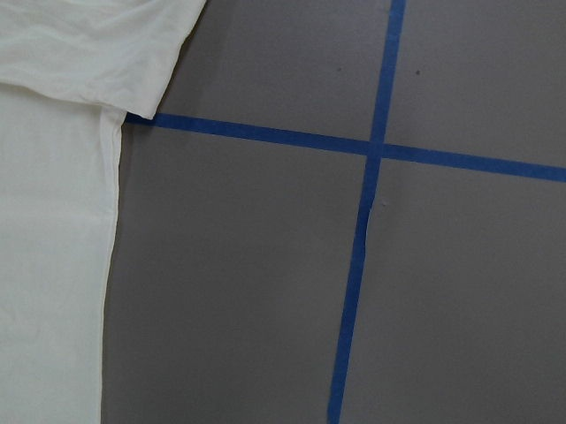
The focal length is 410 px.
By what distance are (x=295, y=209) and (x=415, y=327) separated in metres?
0.12

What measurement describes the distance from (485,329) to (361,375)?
9.4 cm

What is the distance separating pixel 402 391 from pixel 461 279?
0.297 feet

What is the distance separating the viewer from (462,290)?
289 millimetres

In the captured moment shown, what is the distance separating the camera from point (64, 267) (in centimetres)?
28.9

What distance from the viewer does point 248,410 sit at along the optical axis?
0.964 ft

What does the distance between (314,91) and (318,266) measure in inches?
4.84

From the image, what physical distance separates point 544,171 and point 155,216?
0.28 m

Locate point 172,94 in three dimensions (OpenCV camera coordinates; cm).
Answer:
(-7.8, -8.2, 28.6)

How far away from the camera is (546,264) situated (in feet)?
0.95

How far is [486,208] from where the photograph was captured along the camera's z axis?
11.31 inches

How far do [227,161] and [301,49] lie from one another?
0.306 feet

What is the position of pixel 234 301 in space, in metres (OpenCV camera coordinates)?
(-0.035, 0.065, 0.291)

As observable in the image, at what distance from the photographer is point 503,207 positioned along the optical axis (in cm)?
28.7

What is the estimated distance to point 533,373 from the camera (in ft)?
0.96

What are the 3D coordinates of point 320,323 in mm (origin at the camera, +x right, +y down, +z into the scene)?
(26, 81, 291)

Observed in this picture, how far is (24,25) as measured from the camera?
281mm

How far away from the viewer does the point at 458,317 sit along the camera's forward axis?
11.42 inches
